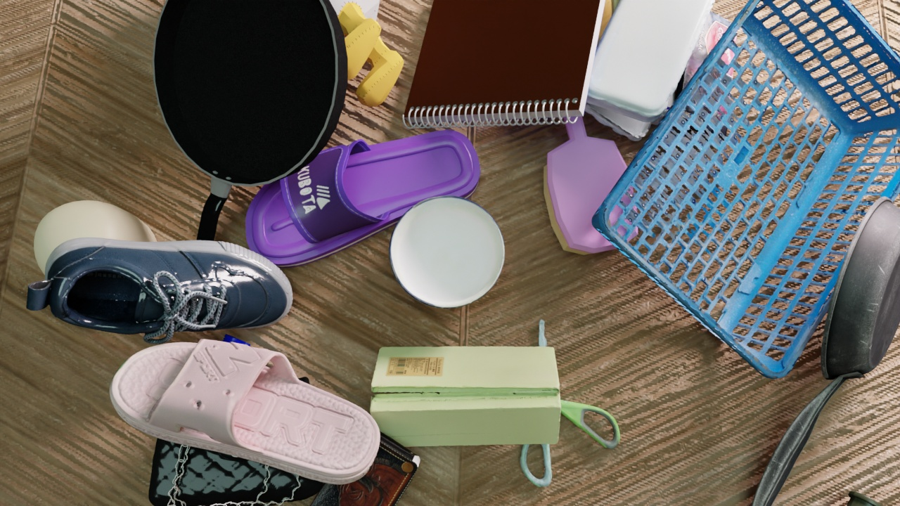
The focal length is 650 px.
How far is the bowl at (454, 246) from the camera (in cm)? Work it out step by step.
Edges: (389, 252), (505, 252)
Physical size parallel to the image plane ≈ 12.3 cm
Apparent size = 505 − 389 = 116 px
Depth = focal length × physical size ÷ apparent size = 650 × 12.3 ÷ 116 = 68.9 cm
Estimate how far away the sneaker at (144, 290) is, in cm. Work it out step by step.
Edges: (28, 288), (293, 293)
Physical size parallel to the image plane ≈ 25.0 cm
Apparent size = √((293 − 28)² + (293 − 288)²) = 265 px
Depth = focal length × physical size ÷ apparent size = 650 × 25.0 ÷ 265 = 61.3 cm
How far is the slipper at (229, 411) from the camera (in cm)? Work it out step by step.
Edges: (117, 371), (379, 440)
Physical size parallel to the image plane ≈ 23.8 cm
Apparent size = √((379 − 117)² + (440 − 371)²) = 271 px
Depth = focal length × physical size ÷ apparent size = 650 × 23.8 ÷ 271 = 57.1 cm
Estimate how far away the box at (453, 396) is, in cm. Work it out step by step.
Edges: (370, 402), (560, 401)
Physical size parallel to the image plane ≈ 19.4 cm
Apparent size = √((560 − 370)² + (402 − 401)²) = 190 px
Depth = focal length × physical size ÷ apparent size = 650 × 19.4 ÷ 190 = 66.4 cm
